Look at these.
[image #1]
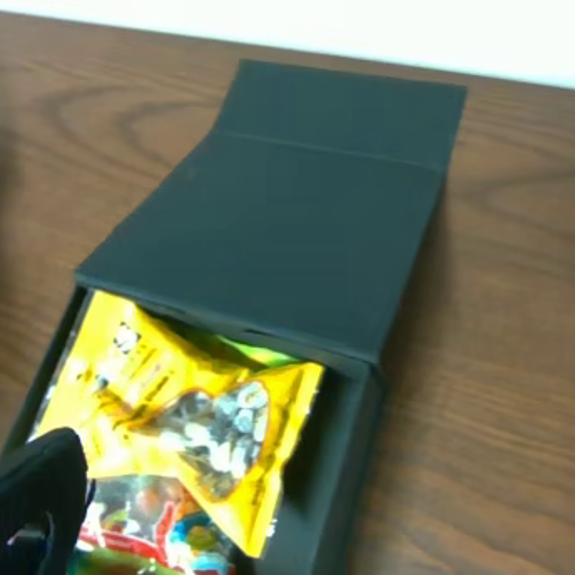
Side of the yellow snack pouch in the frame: left.
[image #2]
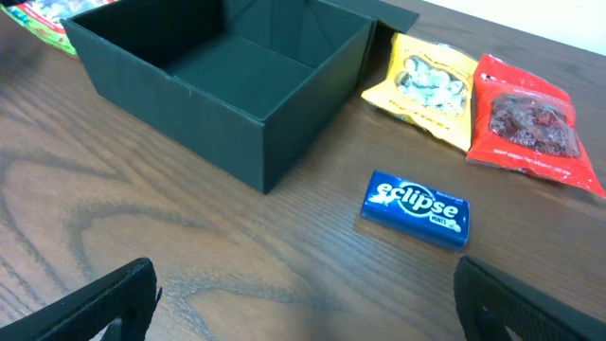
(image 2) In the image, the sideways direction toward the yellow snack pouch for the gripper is right.
